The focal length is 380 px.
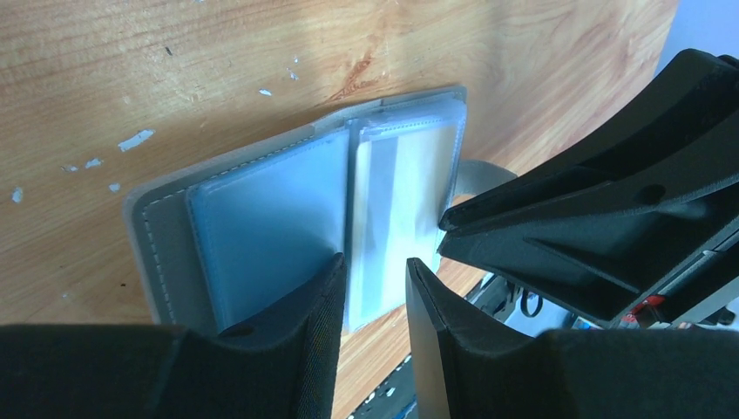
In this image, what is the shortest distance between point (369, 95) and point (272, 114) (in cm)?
4.2

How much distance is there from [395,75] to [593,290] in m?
0.130

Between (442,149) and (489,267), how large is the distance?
0.057 metres

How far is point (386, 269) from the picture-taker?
0.171 meters

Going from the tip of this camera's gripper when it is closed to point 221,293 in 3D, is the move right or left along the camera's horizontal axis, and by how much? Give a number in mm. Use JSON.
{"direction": "left", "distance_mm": 44}

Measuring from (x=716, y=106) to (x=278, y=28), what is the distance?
16.0 cm

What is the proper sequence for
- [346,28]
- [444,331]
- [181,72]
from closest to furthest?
1. [444,331]
2. [181,72]
3. [346,28]

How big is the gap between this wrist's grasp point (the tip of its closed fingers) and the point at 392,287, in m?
0.037

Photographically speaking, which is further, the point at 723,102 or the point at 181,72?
the point at 723,102

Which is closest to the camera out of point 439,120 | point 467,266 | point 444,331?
point 444,331

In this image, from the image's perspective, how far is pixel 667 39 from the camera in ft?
1.580

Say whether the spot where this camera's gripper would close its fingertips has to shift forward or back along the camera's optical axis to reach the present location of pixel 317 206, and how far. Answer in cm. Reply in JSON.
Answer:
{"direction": "back", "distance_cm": 2.2}

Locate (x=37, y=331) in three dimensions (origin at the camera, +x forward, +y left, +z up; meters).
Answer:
(0.034, 0.031, -0.011)

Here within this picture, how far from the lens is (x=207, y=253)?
10.1cm

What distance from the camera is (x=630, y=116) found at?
0.505ft

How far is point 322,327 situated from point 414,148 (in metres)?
0.087

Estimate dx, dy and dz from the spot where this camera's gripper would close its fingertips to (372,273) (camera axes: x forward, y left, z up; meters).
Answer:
(0.017, 0.001, -0.008)

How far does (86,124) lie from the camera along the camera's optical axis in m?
0.086

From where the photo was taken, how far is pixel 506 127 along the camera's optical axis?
0.790 feet

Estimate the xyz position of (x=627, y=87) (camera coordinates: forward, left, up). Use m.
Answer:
(0.417, -0.281, 0.141)

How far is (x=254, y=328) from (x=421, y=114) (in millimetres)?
106

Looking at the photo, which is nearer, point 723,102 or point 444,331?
point 444,331

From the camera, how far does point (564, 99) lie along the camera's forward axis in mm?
294

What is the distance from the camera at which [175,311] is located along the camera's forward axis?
9.9 centimetres

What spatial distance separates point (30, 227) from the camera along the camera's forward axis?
0.086 metres

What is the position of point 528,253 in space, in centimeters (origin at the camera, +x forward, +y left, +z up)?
(16.3, -6.6, -1.7)

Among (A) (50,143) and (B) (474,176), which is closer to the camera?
(A) (50,143)
